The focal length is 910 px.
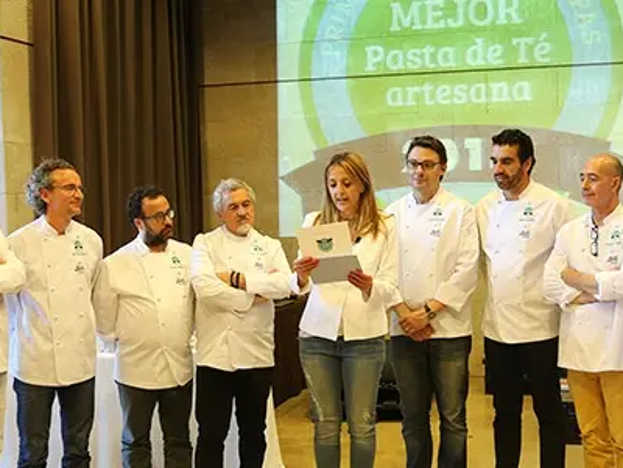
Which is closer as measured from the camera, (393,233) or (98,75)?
(393,233)

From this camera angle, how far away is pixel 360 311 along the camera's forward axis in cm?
326

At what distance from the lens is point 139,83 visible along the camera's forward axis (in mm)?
6342

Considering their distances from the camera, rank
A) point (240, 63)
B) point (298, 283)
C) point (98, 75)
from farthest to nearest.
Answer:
point (240, 63)
point (98, 75)
point (298, 283)

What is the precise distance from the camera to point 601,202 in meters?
3.32

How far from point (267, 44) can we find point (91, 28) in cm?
163

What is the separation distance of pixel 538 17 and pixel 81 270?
166 inches

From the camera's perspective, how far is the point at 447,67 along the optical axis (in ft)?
21.7

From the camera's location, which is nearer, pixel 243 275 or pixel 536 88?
pixel 243 275

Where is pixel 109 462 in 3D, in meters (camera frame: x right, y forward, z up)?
(-0.88, 3.94, -0.99)

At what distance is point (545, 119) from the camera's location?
6.48m

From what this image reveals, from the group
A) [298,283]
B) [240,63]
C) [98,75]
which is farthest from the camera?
[240,63]

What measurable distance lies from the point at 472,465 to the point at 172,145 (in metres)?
3.32

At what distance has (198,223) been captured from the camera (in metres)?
7.14

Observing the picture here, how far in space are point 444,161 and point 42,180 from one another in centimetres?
152

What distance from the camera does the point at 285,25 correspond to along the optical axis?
6923 mm

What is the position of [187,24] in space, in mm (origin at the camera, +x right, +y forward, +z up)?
(-959, 7032, 1622)

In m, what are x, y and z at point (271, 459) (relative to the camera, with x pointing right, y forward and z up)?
(-0.18, 4.00, -0.99)

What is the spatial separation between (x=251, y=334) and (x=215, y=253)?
343 mm

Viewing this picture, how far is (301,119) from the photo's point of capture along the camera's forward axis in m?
6.95

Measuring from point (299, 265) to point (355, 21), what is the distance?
395cm

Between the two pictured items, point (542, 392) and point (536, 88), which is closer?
point (542, 392)

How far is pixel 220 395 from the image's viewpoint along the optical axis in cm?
346
